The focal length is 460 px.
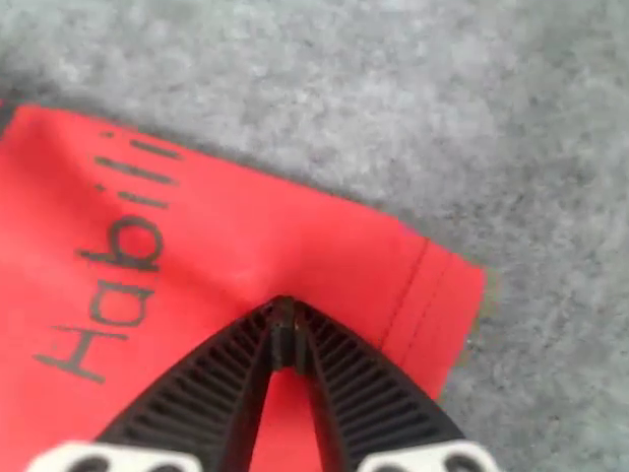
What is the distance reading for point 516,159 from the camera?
116 millimetres

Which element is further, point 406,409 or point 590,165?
point 590,165

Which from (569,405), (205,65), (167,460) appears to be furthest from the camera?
(569,405)

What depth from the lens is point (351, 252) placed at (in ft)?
0.374

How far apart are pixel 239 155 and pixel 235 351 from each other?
0.151 ft

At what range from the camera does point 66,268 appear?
0.109 meters

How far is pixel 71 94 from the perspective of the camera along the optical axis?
0.344 ft

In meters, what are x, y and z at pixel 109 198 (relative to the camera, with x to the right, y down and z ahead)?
(-0.047, -0.009, 0.108)

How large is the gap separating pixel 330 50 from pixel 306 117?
0.64 inches

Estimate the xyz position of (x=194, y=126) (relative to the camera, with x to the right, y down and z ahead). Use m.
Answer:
(-0.028, -0.026, 0.109)

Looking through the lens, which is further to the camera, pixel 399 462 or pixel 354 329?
pixel 354 329

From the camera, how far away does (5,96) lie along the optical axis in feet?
0.341

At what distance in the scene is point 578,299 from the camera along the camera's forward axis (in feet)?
0.418

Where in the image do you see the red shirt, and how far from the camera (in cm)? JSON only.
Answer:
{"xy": [174, 247], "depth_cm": 11.1}

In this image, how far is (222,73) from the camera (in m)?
0.106

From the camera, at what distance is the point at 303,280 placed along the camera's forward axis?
0.385 feet

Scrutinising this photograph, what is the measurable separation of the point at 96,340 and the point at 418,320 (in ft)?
0.266

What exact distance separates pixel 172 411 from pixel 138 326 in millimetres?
35
